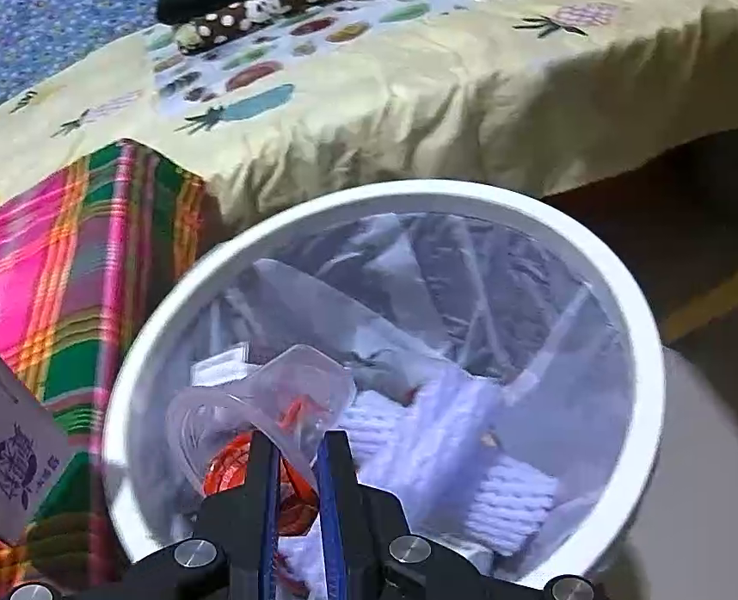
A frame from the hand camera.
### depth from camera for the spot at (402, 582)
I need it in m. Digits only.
0.072

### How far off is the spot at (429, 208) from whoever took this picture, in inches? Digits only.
11.5

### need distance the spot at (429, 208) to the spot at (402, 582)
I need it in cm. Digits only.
24.0

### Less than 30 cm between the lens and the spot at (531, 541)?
Yes

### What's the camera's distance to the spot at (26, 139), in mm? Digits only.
922

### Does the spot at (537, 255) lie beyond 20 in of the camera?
No

